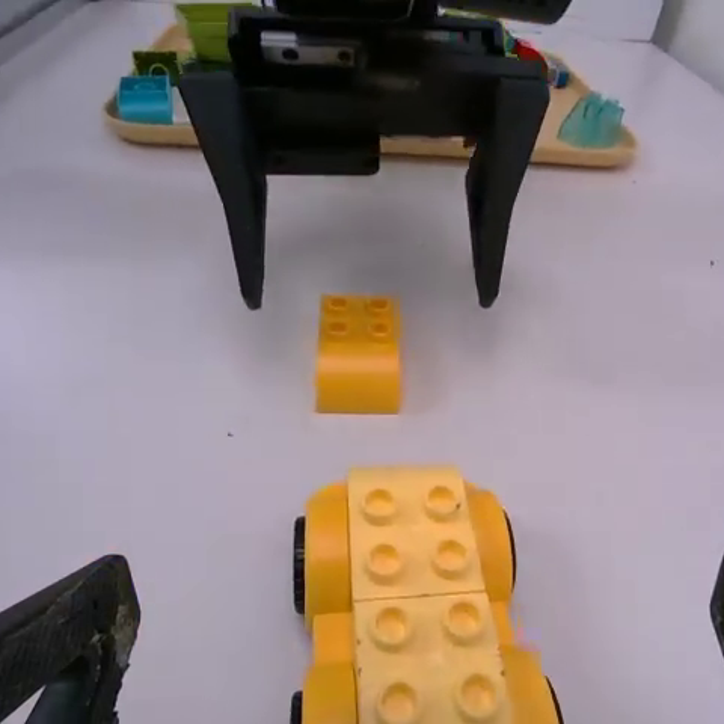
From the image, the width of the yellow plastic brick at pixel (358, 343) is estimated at 3.1 cm.
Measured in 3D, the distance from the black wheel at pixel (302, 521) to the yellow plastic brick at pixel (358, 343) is 8.4 cm.
